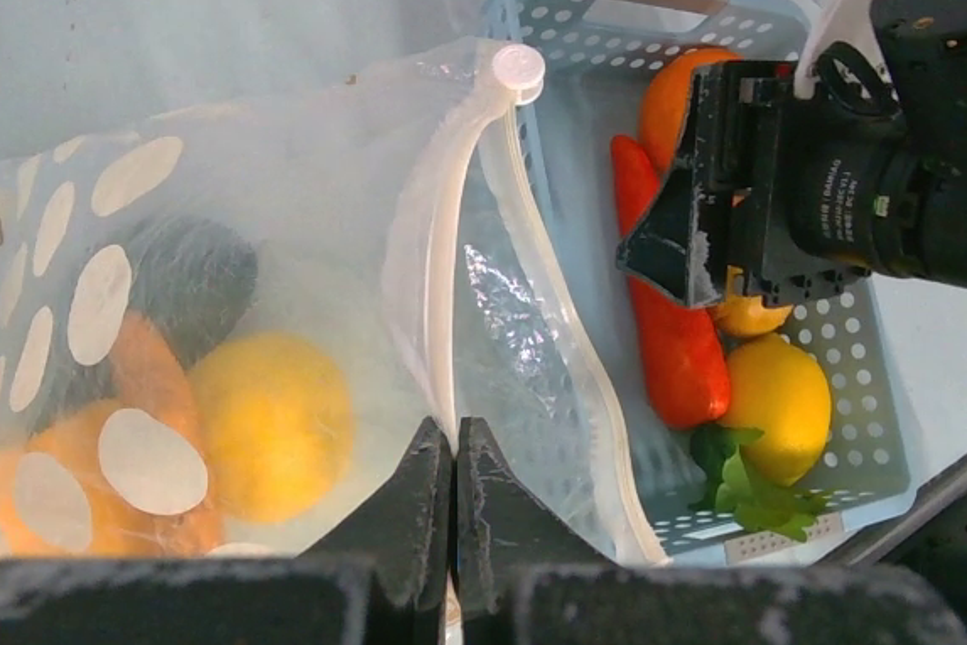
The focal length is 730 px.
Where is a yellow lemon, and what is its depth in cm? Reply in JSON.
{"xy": [780, 402], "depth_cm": 39.4}
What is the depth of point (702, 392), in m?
0.388
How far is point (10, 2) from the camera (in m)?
0.318
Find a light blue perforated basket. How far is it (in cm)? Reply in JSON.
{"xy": [562, 4], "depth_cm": 37.0}
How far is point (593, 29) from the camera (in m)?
0.397
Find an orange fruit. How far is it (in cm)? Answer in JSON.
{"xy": [667, 97], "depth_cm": 41.6}
